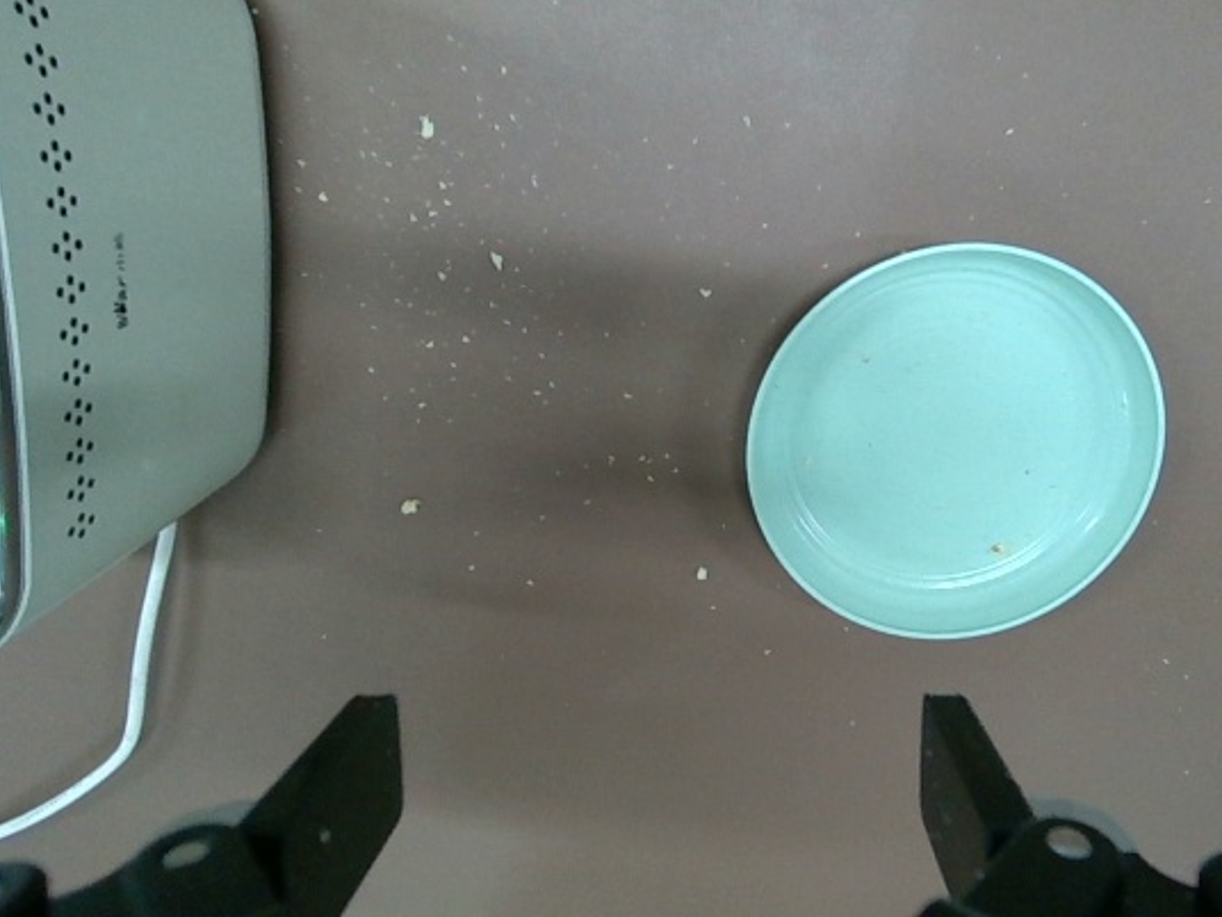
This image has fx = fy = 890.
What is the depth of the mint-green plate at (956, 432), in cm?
42.9
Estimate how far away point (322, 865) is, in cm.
12.1
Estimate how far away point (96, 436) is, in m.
0.285
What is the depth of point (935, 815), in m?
0.136
